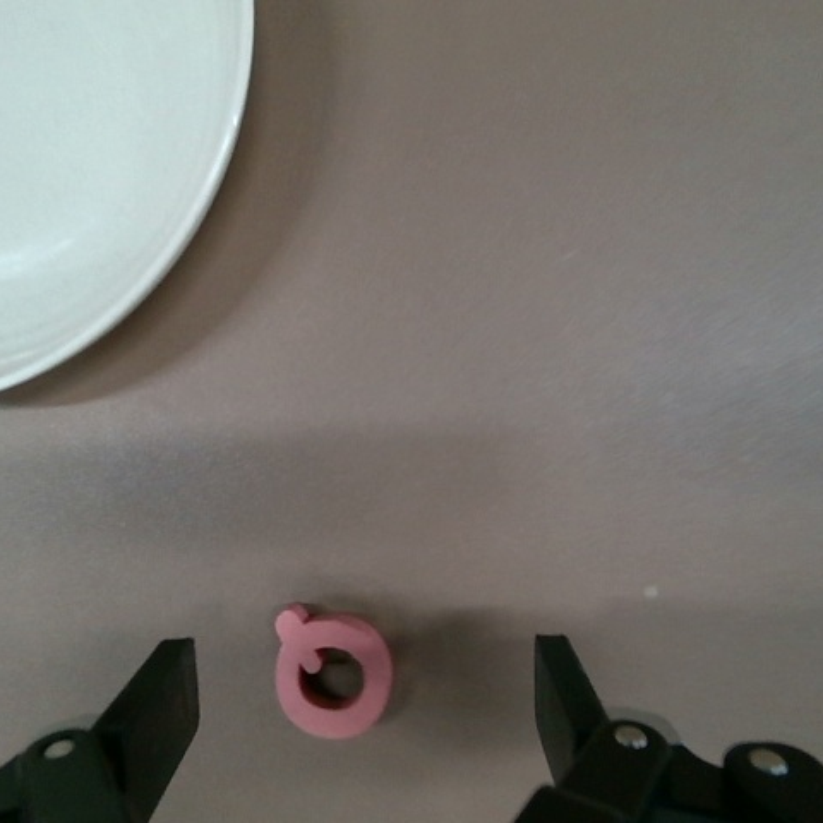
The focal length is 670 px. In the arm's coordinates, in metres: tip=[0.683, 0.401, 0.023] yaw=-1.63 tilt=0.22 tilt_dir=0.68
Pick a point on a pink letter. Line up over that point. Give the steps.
Pink letter: pixel (333, 671)
Spot straight below the gripper: (378, 635)
Gap right in the image ≈ -0.014 m
Gap up in the image ≈ -0.013 m
Image right, in the arm's axes = (cos(yaw), sin(yaw)) = (cos(-1.63), sin(-1.63)) = (-0.059, -0.998)
Image up, in the arm's axes = (-sin(yaw), cos(yaw)) = (0.998, -0.059)
Move = gap right × image right + gap up × image up = -0.014 × (-0.059, -0.998) + (-0.013) × (0.998, -0.059) = (-0.012, 0.015) m
Target = tip + move = (0.683, 0.401) + (-0.012, 0.015) = (0.671, 0.416) m
Length of the move = √((-0.012)² + 0.015²) = 0.019 m
Lined up already (within 0.02 m)? 0.019 < 0.02, so yes
